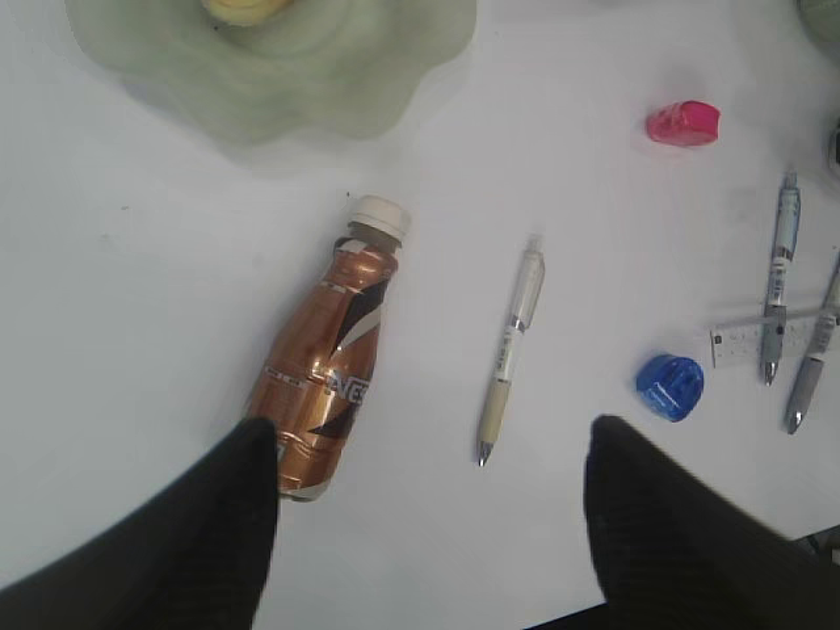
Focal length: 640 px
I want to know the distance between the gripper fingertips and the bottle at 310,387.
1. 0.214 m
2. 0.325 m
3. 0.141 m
1. 0.214 m
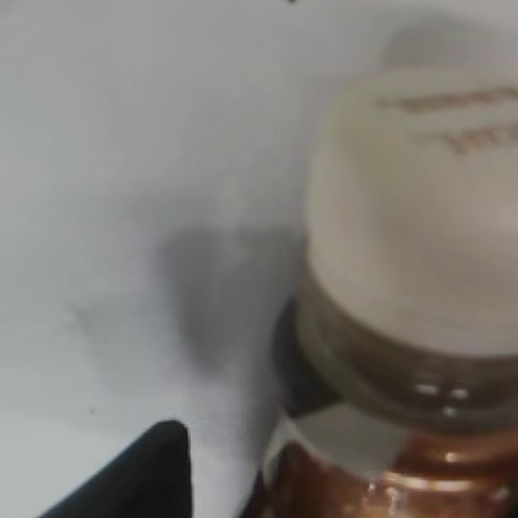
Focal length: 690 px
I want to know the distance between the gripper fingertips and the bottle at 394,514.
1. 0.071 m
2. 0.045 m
2. 0.045 m
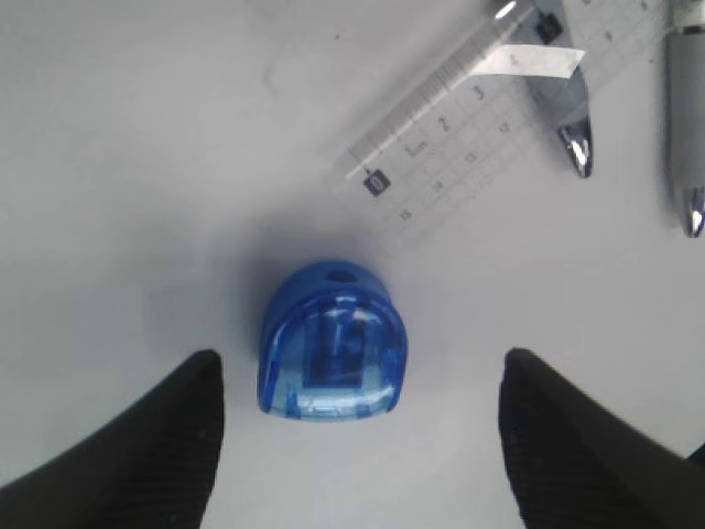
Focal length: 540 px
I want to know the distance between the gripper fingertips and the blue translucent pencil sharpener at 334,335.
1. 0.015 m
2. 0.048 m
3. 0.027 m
1. 0.015 m
